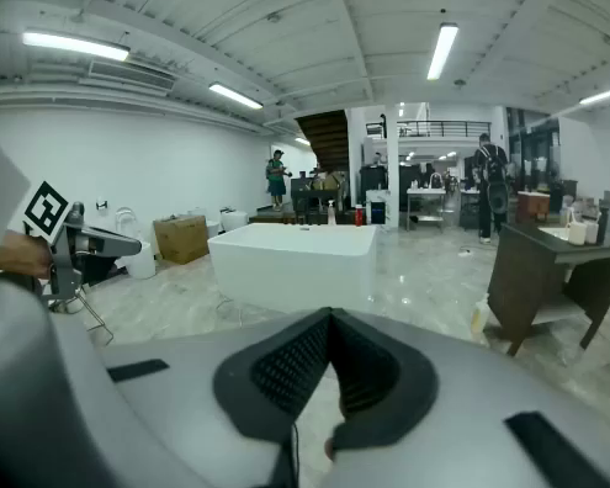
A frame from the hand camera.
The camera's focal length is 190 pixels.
By my estimate, pixel (403, 282) is 1.69 m from the camera.
In this image, the depth of pixel (183, 173) is roughly 3.16 m.
Pixel (195, 264) appears at a camera distance of 2.71 m.
Pixel (308, 207) and pixel (276, 200) differ in depth, and the closer of them is pixel (308, 207).
The straight-line distance between pixel (183, 173) and pixel (308, 207) is 2.63 m.
The camera sees pixel (232, 109) at a depth of 3.43 m.
The camera is separated from pixel (181, 200) by 3.25 m.
The distance separating pixel (403, 282) and pixel (232, 109) is roughly 4.62 m.
